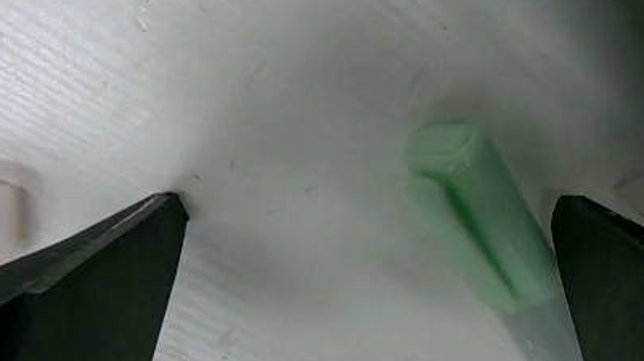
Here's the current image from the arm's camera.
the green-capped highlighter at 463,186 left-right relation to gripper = right
